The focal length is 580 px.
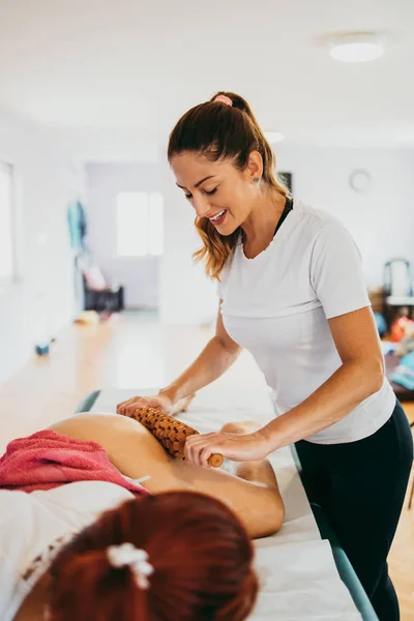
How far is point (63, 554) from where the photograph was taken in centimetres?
63

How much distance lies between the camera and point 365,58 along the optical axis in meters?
3.30

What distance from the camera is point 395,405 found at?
1275mm

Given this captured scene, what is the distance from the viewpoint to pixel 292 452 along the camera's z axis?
1737mm

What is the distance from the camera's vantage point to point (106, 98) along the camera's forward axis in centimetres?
450

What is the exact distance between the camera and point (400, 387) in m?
4.18

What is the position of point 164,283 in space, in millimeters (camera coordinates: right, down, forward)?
(-523, -334, 7102)

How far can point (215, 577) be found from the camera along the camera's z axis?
0.60m

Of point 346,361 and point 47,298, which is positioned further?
point 47,298

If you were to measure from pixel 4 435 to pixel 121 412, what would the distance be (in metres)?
2.25

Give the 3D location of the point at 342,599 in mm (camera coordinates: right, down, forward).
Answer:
(236, 506, 1020)

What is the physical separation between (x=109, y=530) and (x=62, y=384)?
13.4 feet

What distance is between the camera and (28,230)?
5566mm

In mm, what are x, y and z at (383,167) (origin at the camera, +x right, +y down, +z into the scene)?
(2198, -1785, 7258)

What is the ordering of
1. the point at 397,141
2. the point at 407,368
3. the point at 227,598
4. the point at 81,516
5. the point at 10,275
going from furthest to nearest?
the point at 397,141
the point at 10,275
the point at 407,368
the point at 81,516
the point at 227,598

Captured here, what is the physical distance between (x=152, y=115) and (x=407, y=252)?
391cm

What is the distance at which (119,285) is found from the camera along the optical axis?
29.4ft

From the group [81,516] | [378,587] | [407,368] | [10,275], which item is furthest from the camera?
[10,275]

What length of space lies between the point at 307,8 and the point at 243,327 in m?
2.08

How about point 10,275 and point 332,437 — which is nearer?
point 332,437

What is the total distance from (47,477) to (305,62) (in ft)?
10.5

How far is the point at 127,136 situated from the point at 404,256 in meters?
3.73

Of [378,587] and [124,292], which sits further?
[124,292]
